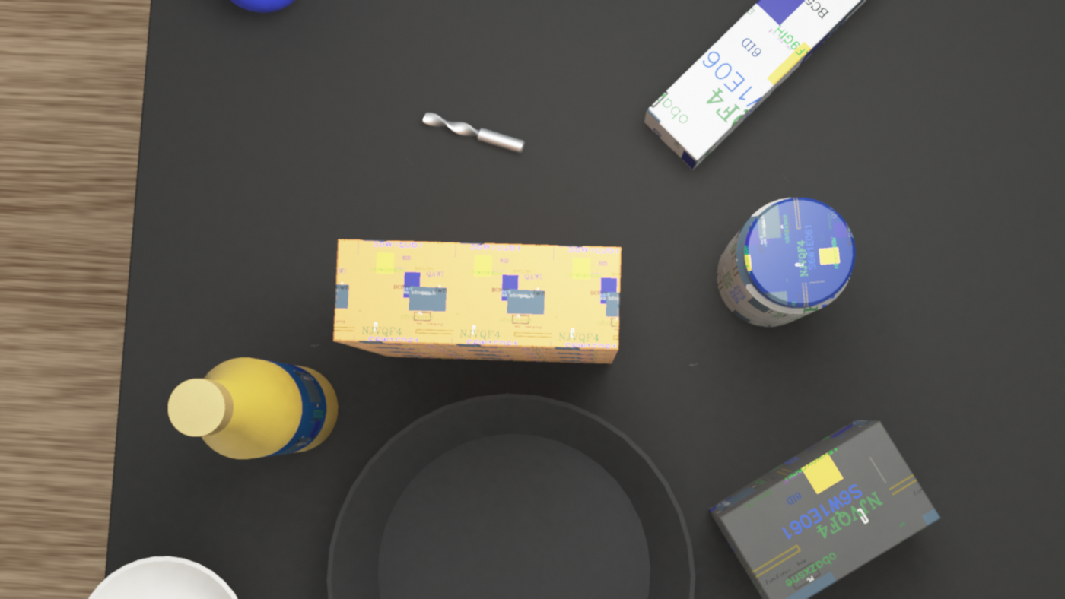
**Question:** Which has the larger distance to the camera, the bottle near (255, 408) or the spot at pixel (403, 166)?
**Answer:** The spot at pixel (403, 166).

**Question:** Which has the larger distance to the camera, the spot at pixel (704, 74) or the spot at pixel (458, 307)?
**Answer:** The spot at pixel (704, 74).

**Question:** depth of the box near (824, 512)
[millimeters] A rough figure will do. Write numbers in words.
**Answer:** Eight hundred eight millimetres.

